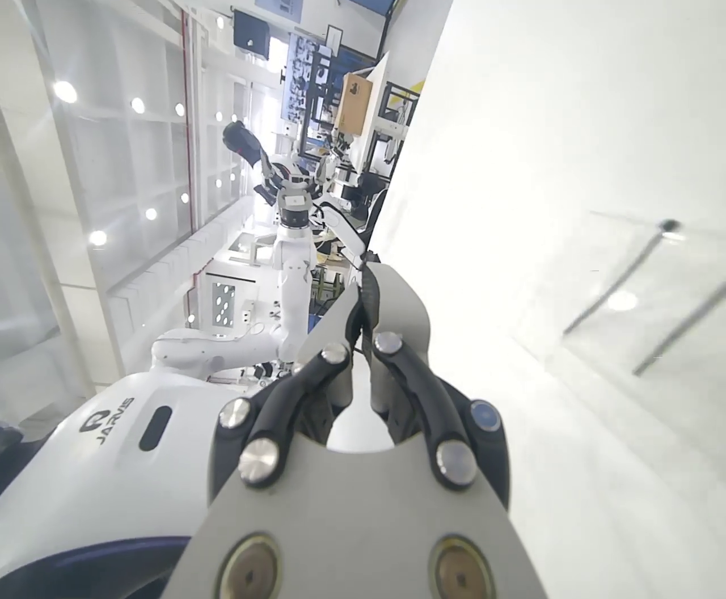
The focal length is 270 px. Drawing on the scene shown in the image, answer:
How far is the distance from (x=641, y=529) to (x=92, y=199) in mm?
4786

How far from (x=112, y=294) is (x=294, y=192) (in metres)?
4.661

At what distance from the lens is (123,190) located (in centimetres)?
346.5

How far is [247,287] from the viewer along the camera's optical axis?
17.623 ft

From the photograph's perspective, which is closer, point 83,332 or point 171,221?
point 83,332

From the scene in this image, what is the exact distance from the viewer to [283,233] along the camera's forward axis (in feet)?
1.955

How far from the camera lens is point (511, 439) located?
0.217 metres

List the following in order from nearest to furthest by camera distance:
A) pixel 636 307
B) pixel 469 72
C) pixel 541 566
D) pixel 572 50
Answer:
1. pixel 636 307
2. pixel 541 566
3. pixel 572 50
4. pixel 469 72

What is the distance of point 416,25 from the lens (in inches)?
101.77

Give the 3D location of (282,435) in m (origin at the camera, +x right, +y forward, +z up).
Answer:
(-0.022, 0.064, -0.037)

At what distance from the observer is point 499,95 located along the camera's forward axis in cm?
31.2

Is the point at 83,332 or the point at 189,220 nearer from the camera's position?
the point at 83,332

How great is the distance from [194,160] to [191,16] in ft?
6.632

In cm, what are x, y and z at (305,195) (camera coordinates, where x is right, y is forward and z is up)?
(-13.6, 56.5, 20.8)

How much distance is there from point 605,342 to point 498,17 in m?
0.437

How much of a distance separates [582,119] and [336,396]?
28.0 cm

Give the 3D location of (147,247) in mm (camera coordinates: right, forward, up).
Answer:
(-3646, 4139, 689)

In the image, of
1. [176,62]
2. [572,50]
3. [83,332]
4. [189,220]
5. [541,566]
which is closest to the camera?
[541,566]

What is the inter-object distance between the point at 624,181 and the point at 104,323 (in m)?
4.930

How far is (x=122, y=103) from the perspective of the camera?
316.7 centimetres

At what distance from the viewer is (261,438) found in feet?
0.206

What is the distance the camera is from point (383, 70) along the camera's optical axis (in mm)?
1300

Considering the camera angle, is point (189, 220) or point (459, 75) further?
point (189, 220)
